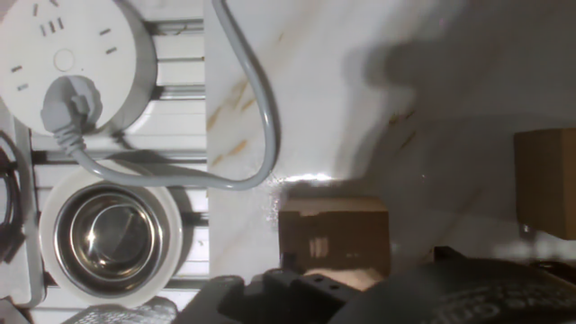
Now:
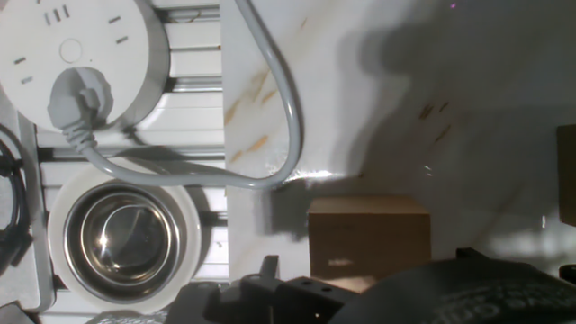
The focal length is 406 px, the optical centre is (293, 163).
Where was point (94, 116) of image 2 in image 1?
[83, 121]
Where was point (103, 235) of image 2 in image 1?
[91, 233]
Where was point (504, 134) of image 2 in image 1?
[464, 141]
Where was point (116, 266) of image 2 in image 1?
[102, 263]
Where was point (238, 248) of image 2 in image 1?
[219, 247]
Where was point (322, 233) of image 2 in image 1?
[291, 230]
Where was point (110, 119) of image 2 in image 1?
[99, 124]
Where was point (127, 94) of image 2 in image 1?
[115, 101]
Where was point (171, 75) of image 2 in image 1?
[158, 83]
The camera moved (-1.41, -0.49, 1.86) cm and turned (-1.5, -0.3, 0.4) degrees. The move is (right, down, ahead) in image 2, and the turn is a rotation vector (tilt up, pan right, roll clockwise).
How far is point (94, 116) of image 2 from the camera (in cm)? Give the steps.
In image 1: (83, 121)
Lens distortion: small
With the camera's turn undone = (83, 121) rotated by (1.5, 0.3, -0.4) degrees = (85, 112)
Shift in x = 85 - 94 = -9 px, too small to triangulate
Depth by eye ≈ 23.4 cm
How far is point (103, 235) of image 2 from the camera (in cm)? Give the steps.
In image 1: (91, 233)
Lens distortion: small
With the camera's turn undone = (91, 233) rotated by (1.5, 0.3, -0.4) degrees = (95, 223)
Shift in y = 223 - 235 = -12 px
Pixels from centre = 223 - 163 = 60 px
Depth = (focal length * move down - pixels from centre * move ahead) / shift = (406 * (-0.49) - 60 * 1.86) / (-12) = (-198.94 - 111.6) / (-12) = -310.54 / (-12) = 25.9 cm
